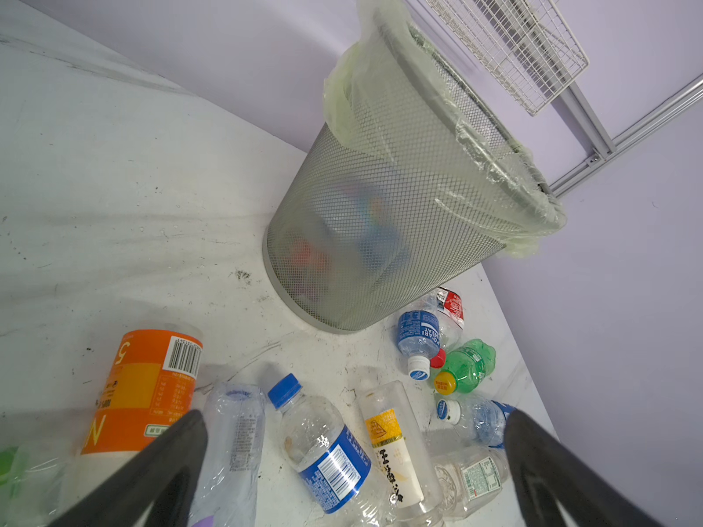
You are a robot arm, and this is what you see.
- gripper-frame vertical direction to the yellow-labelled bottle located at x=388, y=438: down
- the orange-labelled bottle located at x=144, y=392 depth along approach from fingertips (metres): 0.083
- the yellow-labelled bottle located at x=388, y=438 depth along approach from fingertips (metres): 0.148
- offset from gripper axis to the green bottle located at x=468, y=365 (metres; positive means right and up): 0.176, -0.268
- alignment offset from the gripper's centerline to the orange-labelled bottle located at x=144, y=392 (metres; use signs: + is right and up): -0.149, -0.082
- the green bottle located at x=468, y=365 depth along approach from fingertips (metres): 0.290
